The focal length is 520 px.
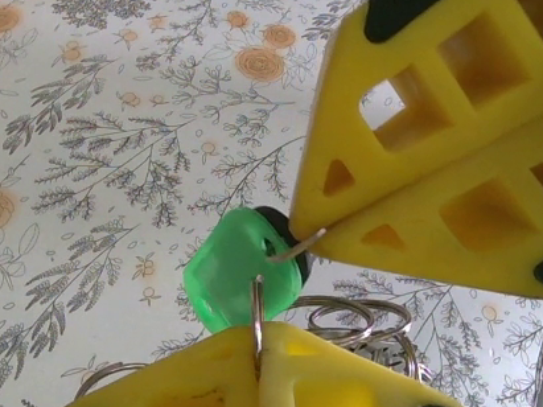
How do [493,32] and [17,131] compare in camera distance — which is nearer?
[493,32]

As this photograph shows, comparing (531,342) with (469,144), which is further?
(531,342)

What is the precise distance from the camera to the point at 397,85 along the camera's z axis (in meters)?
0.083

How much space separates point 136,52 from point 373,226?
34.5 centimetres

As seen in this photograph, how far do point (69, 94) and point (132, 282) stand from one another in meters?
0.149

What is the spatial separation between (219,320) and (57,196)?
9.05 inches

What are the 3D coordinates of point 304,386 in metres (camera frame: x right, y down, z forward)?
(0.005, 0.025, 0.074)

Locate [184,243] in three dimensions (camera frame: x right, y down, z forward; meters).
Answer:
(-0.051, 0.023, 0.302)

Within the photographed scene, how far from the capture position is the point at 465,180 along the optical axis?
7.3 cm

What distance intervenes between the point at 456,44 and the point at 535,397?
0.278 metres

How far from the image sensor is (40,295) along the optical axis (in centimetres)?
27.0

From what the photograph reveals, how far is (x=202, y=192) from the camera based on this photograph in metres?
0.324

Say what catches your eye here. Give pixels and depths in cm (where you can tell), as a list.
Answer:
- keyring (256,301)
- green-headed key (245,266): 10.0 cm

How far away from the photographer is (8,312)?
0.859 ft

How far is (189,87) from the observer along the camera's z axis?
371mm

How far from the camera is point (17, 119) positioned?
32.7 cm

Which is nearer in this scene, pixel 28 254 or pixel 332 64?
pixel 332 64

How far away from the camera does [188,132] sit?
0.348 m
